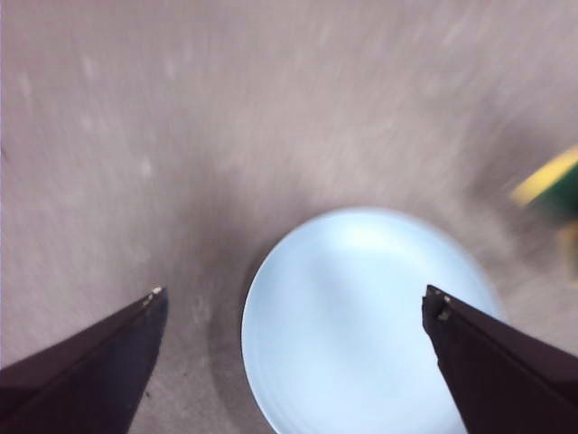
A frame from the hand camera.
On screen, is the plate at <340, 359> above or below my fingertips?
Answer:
Below.
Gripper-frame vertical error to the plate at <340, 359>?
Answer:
Down 15.0 cm.
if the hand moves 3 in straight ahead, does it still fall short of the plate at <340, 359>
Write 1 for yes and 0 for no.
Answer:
1
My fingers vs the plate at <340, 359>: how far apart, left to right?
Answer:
Right 3.5 cm.
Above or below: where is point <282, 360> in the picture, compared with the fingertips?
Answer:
Below.
